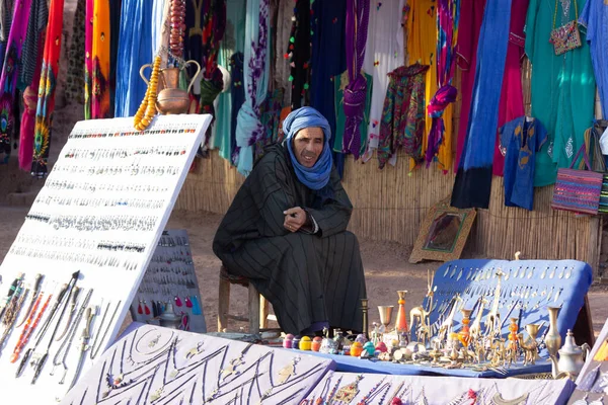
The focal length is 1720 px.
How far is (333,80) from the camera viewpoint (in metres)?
14.6

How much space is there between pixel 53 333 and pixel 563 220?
20.3 feet

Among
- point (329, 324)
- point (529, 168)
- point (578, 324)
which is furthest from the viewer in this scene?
point (529, 168)

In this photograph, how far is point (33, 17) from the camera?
12257 millimetres

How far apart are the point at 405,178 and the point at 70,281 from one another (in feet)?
24.5

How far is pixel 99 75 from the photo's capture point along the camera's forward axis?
36.1ft

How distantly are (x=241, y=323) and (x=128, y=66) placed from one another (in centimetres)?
186

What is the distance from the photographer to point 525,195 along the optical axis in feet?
43.0

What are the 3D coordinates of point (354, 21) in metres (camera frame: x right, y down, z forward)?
(0.41, -1.47, 14.01)

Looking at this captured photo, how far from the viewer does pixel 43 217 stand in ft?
28.9

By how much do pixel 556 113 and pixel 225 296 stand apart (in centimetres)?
384

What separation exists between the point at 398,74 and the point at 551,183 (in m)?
1.90

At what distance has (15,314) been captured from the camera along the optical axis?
823 centimetres

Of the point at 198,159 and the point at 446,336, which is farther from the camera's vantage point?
the point at 198,159

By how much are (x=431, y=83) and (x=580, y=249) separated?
76.9 inches

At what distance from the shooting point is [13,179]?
20.3 metres

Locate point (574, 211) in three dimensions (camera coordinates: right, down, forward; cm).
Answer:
(197, 6, 1253)

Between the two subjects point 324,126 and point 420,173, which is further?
point 420,173

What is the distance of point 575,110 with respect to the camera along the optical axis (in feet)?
39.7

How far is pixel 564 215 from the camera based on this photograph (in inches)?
514

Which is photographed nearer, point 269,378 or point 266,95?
point 269,378

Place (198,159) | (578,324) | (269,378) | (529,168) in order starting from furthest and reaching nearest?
1. (198,159)
2. (529,168)
3. (578,324)
4. (269,378)

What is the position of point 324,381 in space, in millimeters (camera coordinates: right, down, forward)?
(72, 624, 5994)
